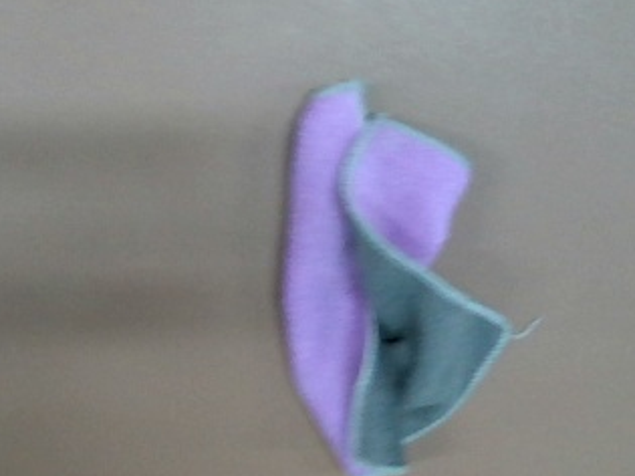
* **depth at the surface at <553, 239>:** 47.5 centimetres
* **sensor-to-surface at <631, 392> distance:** 50.3 centimetres
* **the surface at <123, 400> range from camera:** 47.8 centimetres
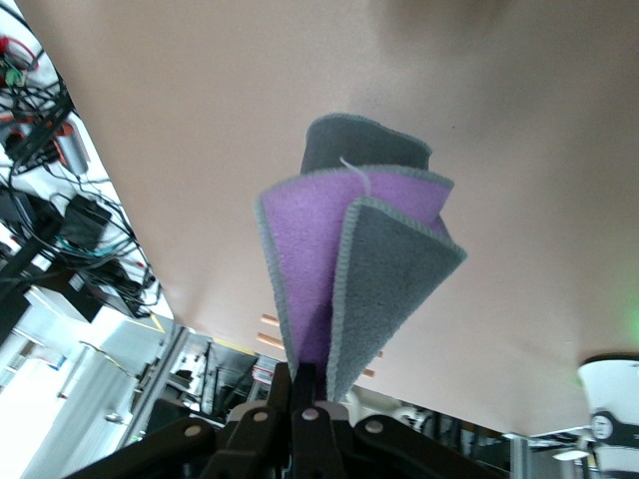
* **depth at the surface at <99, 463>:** 9.5 centimetres
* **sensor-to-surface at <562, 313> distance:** 57.5 centimetres
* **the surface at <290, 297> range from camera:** 15.4 centimetres
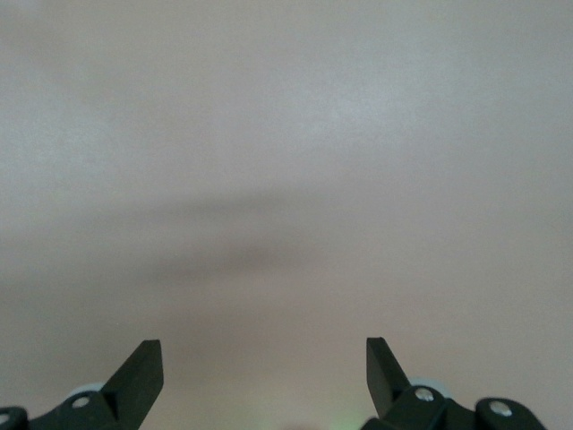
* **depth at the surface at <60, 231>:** 61.6 centimetres
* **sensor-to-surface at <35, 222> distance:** 61.3 centimetres
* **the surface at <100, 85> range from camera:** 56.2 centimetres
